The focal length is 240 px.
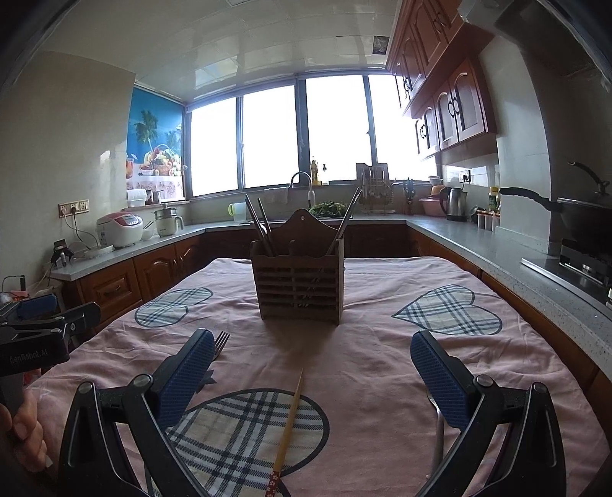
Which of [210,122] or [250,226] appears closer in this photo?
[250,226]

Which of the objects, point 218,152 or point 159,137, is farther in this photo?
point 218,152

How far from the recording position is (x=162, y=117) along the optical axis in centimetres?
170.6

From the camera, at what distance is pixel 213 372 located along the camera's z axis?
10.15 inches

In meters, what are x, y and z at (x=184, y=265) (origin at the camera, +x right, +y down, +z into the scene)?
(-0.836, 0.023, 1.406)

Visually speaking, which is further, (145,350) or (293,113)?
(293,113)

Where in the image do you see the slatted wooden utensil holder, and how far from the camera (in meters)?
[298, 283], 0.373 meters

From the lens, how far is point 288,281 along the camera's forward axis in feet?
1.239

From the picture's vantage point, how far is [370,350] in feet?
0.981

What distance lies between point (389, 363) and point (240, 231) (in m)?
1.476

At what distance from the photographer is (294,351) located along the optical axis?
0.307m

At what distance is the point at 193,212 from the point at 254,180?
0.737m

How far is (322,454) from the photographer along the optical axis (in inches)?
5.96

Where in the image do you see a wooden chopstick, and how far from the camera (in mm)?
[290,417], 196 mm

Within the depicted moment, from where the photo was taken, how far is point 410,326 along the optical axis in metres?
0.342

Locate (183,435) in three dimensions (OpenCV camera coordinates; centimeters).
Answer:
(-12.6, 17.0, 15.9)

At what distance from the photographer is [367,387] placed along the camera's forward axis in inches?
8.96

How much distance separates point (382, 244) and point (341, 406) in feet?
4.364

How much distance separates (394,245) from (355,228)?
0.880ft
